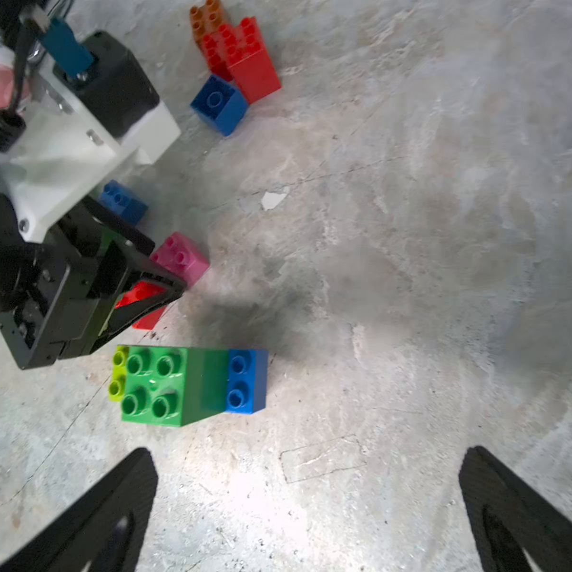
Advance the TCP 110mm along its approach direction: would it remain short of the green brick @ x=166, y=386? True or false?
false
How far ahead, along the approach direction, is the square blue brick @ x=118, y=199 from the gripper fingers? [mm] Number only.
211
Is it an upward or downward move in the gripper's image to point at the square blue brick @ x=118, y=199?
up
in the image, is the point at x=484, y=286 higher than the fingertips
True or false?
true
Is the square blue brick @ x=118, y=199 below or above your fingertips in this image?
above
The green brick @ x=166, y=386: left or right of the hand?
left
